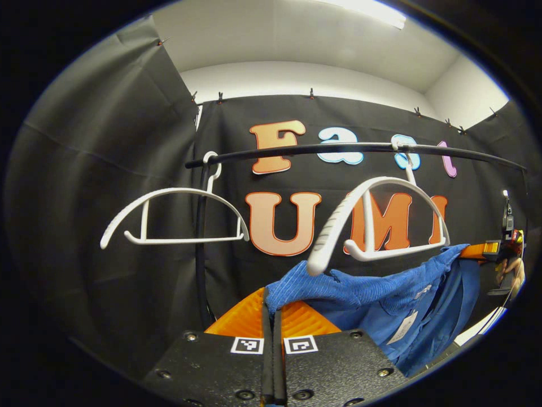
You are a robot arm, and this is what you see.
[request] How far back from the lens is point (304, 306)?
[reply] 10.4 centimeters
